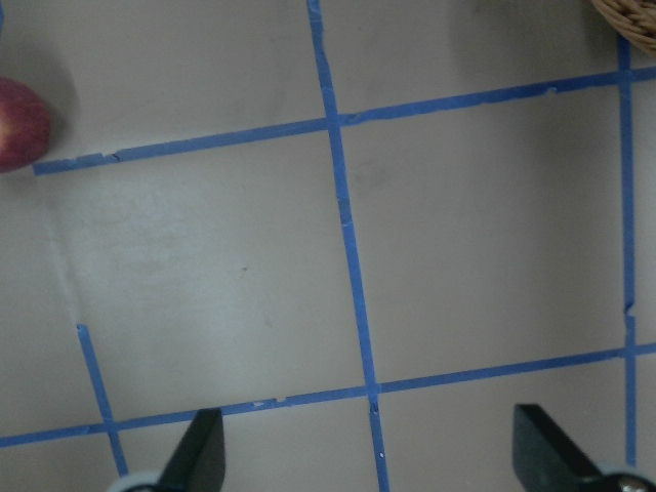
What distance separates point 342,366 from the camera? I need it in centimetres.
43.2 cm.
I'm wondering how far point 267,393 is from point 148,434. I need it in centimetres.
12.0 cm.
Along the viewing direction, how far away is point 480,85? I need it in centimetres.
37.8 cm.
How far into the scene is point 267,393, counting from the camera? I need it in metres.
0.438 m.
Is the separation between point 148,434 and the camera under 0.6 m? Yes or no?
Yes.
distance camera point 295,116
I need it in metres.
0.382 m.
